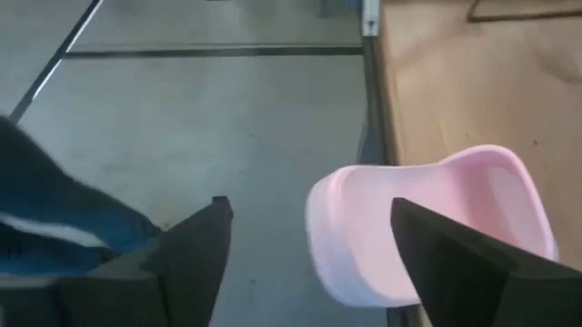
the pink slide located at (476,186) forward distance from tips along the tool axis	8.7cm
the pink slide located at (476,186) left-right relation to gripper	right
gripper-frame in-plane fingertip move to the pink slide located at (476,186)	11.7cm to the right and 3.1cm down
